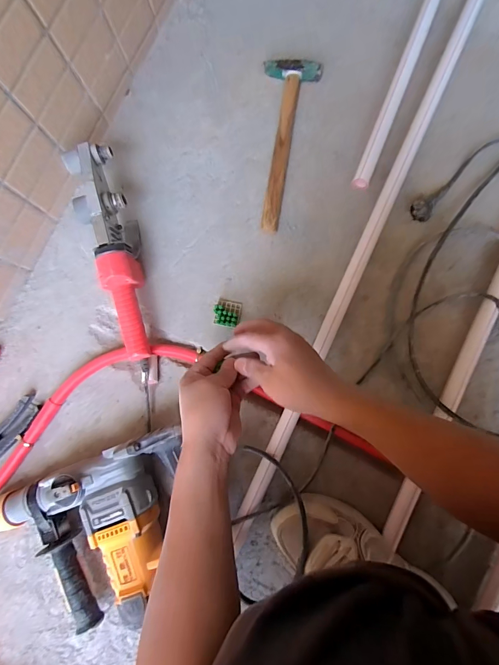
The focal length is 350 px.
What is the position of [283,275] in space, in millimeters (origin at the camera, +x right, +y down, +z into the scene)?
(56, -95, 582)

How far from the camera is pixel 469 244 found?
1.811 ft

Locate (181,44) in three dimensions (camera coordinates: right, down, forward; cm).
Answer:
(-12.3, -52.1, 63.1)

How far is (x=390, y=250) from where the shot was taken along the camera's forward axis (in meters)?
0.575

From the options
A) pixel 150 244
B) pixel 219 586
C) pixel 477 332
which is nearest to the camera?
pixel 219 586

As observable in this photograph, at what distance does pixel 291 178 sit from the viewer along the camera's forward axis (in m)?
0.597

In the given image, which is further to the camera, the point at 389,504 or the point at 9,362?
the point at 9,362

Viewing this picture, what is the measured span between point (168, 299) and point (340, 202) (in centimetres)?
33.1

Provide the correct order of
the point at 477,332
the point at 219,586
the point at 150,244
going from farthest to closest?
1. the point at 150,244
2. the point at 477,332
3. the point at 219,586

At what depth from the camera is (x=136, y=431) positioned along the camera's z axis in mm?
574

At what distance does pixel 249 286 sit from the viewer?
583 mm

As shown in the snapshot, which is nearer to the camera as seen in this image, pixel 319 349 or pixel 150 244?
pixel 319 349

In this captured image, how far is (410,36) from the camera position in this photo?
0.575 m

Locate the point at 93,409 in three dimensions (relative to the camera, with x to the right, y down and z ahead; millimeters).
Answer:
(-259, 129, 581)

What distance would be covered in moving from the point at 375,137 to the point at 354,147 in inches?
1.70

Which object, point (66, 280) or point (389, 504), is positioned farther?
point (66, 280)

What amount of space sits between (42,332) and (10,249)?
0.463 ft

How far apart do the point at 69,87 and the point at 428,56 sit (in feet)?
1.878

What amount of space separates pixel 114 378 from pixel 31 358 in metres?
0.149

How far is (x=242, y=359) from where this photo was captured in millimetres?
435

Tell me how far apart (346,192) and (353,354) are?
0.272m

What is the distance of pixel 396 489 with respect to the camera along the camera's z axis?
525mm

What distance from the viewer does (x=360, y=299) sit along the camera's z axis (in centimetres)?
56.8
